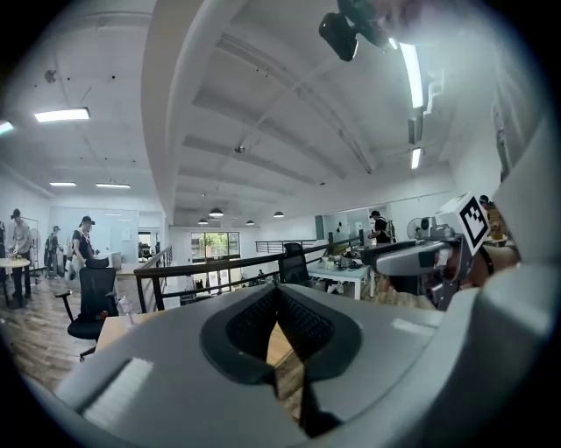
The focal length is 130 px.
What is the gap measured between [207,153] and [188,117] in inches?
53.38

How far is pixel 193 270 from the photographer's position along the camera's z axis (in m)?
1.053

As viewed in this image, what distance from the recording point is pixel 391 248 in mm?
178

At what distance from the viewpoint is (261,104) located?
2.081 metres

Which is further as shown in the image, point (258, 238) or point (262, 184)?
point (258, 238)

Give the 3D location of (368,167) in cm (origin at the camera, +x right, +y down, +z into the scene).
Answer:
(335.3, -203.9, 413.9)

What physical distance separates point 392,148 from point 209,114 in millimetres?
5124

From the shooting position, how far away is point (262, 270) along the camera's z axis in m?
7.957

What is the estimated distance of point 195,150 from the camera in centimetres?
318.0

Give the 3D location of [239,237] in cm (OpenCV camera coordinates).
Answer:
(-226.6, 90.6, 755.1)

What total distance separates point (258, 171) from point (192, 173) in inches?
97.46

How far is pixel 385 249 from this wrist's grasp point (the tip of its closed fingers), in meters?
0.186

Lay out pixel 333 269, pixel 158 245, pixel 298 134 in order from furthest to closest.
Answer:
pixel 158 245 → pixel 298 134 → pixel 333 269

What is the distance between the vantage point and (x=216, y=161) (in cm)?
389.4

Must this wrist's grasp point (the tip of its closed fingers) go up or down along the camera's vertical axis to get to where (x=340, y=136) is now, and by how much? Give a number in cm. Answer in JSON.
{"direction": "up", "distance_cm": 212.6}

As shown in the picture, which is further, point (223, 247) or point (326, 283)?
point (223, 247)

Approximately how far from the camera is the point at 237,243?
7464mm

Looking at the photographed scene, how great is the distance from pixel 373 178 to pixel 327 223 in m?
3.187

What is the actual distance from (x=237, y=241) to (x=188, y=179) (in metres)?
4.326

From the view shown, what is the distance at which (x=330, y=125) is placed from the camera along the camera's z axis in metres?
2.335

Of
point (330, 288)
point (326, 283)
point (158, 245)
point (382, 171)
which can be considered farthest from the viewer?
point (158, 245)

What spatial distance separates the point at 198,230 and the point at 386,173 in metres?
9.258

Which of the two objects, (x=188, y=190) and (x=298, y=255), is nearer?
(x=298, y=255)

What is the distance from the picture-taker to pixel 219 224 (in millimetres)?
7208

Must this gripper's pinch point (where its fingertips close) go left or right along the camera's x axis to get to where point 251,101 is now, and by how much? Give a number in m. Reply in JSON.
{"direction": "left", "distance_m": 0.529}

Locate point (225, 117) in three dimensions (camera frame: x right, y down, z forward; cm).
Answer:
(-103.6, -207.2, 209.9)

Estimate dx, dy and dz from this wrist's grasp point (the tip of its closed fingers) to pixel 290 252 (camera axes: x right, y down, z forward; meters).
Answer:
(0.144, 0.324, 1.499)
